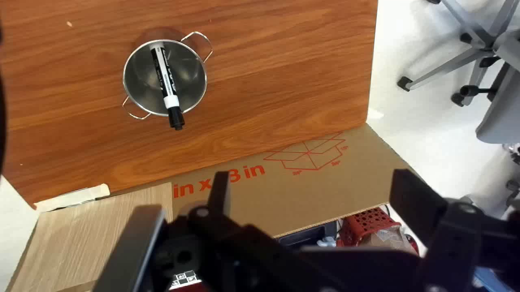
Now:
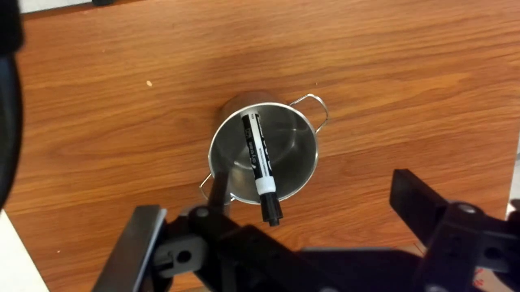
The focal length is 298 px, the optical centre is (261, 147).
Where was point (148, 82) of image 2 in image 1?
[68, 23]
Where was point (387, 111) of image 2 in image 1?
[269, 41]
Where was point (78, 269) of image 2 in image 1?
[41, 177]
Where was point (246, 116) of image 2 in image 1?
[153, 49]
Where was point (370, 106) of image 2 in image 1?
[255, 38]
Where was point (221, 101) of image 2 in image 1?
[134, 37]
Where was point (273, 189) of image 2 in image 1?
[177, 104]
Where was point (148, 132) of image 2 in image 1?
[77, 64]
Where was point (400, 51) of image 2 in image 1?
out of view
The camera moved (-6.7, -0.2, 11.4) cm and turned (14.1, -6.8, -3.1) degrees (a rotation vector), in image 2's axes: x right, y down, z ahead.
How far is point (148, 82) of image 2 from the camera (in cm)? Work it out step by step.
Match in image 1: (68, 23)
Lens distortion: small
Corrected for the turn = (68, 23) rotated by (-14.1, 6.8, 3.1) degrees = (130, 100)
Disparity in x = 130 - 148 = -18 px
Pixels from centre = 130 - 261 = -131 px
Depth = (focal length * move right - pixels from centre * move ahead) / disparity = (298 * (-6.7) - (-131) * 11.4) / (-18) = (-1996.6 - (-1493.4)) / (-18) = -503.2 / (-18) = 28.0 cm
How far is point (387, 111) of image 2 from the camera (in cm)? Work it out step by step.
Match in image 1: (269, 41)
Lens distortion: small
Corrected for the turn = (269, 41) rotated by (-14.1, 6.8, 3.1) degrees = (307, 119)
Disparity in x = 307 - 387 = -80 px
Pixels from centre = 307 - 261 = 46 px
Depth = (focal length * move right - pixels from centre * move ahead) / disparity = (298 * (-6.7) - 46 * 11.4) / (-80) = (-1996.6 - 524.4) / (-80) = -2521 / (-80) = 31.5 cm
